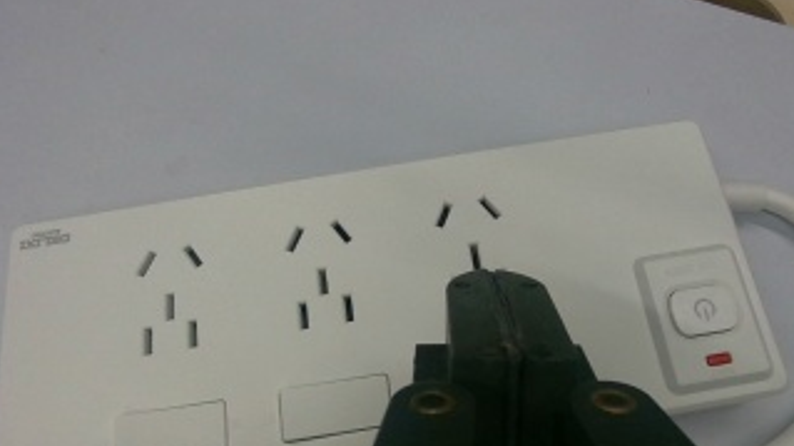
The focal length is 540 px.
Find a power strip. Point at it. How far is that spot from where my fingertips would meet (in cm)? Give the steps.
Where the fingertips would meet: at (487, 325), depth ≈ 11.2 cm
Power strip: at (220, 315), depth ≈ 15.1 cm
Ahead = object depth − fingertip depth = 15.1 − 11.2 = 3.9 cm
Right of the fingertips ≈ -7.1 cm
Down from the fingertips ≈ 0.0 cm
Distance = √(ahead² + right² + down²) = √(3.9² + (-7.1)² + 0.0²) = 8.1 cm
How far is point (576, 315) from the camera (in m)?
0.15
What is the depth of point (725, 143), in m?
0.19
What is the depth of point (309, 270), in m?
0.15
